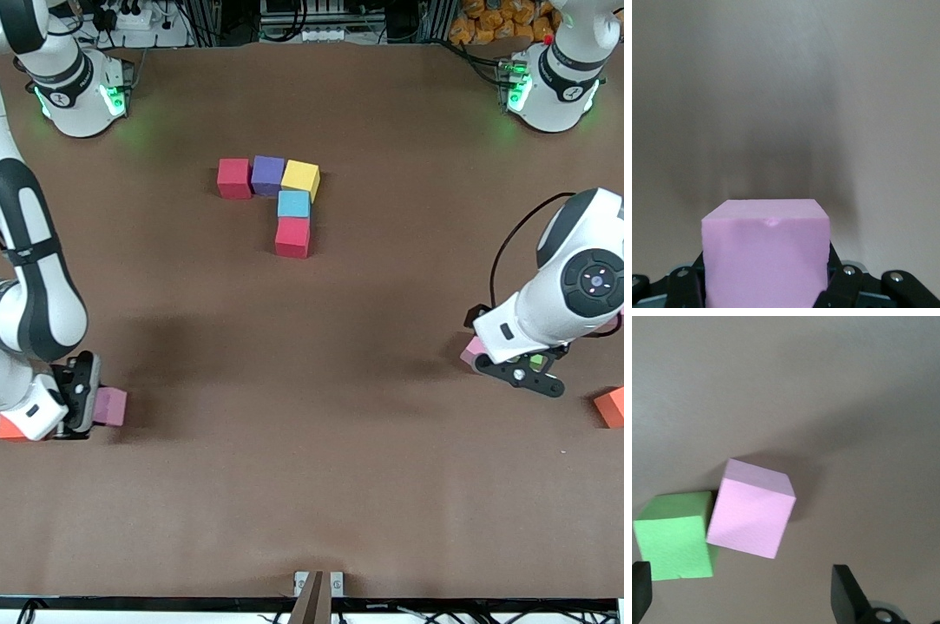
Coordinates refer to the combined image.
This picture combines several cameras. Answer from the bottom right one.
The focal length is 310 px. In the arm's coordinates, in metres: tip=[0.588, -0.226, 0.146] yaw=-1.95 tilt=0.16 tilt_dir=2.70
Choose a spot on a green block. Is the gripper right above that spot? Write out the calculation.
Green block: pixel (673, 536)
Going straight down, the gripper lands at: (749, 513)
Gap right in the image: about -0.066 m
Gap up in the image: about -0.022 m
Image right, in the arm's axes = (cos(yaw), sin(yaw)) = (cos(-1.95), sin(-1.95)) = (-0.370, -0.929)
Image up, in the arm's axes = (-sin(yaw), cos(yaw)) = (0.929, -0.370)
Move = gap right * image right + gap up * image up = -0.066 * (-0.370, -0.929) + (-0.022) * (0.929, -0.370) = (0.004, 0.069) m
New position = tip + move = (0.588, -0.226) + (0.004, 0.069) = (0.592, -0.157) m
Distance to move = sqrt(0.004^2 + 0.069^2) = 0.069 m
Lined up (within 0.02 m)? 0.069 >= 0.02, so no
